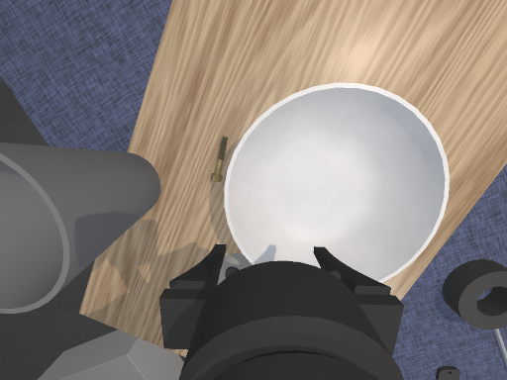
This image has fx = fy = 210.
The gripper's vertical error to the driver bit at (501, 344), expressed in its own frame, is 14 cm down.
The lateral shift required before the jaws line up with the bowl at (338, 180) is 7 cm to the right.
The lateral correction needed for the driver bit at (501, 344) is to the right.
